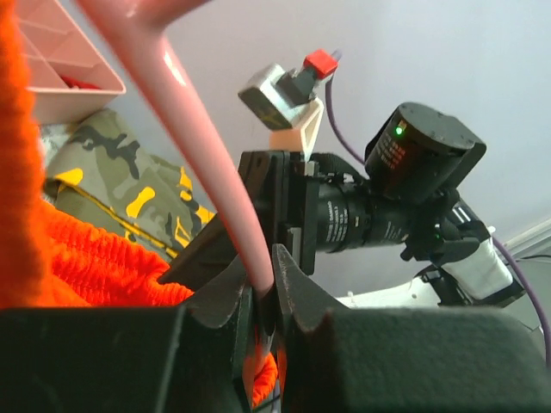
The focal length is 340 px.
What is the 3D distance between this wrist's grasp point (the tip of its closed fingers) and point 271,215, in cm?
7.9

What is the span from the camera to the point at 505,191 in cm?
63.8

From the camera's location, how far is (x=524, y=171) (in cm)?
62.2

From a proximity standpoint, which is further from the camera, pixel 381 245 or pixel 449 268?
pixel 449 268

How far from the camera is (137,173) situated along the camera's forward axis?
50.6 centimetres

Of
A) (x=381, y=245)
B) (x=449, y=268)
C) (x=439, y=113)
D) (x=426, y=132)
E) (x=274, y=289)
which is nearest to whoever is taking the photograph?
(x=274, y=289)

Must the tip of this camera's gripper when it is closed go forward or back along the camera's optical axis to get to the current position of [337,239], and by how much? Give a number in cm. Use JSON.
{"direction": "forward", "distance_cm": 10.1}

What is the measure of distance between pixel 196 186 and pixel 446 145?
53.4 centimetres

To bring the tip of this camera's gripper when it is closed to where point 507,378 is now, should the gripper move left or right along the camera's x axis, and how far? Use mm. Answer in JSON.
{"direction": "right", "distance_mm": 22}

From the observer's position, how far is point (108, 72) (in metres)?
0.530

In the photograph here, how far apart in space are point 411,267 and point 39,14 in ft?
2.637

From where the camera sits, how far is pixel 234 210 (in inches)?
3.01

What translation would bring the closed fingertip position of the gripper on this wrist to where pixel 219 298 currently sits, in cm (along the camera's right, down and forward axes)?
(-1.1, 0.4, -6.4)

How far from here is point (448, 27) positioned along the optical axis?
54.8cm

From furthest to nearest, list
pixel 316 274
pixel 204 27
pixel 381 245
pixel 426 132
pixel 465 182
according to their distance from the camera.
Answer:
pixel 316 274, pixel 465 182, pixel 204 27, pixel 381 245, pixel 426 132

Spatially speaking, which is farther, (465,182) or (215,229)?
(465,182)

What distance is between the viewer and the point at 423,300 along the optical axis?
1.509 feet

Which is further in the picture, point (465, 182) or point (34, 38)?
point (465, 182)

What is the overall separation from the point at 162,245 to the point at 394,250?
1.573 ft

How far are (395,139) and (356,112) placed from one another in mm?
410

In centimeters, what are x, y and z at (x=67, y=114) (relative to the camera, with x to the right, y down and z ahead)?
(-28.1, -13.2, 46.7)

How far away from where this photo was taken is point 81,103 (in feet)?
1.503

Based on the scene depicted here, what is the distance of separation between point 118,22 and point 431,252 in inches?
11.52

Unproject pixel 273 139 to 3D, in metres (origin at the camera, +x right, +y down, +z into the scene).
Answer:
(0.003, -0.052, 0.250)

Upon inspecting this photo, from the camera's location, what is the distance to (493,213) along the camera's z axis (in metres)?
0.655

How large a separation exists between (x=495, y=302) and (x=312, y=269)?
32.8 centimetres

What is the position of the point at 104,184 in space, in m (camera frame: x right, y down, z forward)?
(-0.214, -0.033, 0.439)
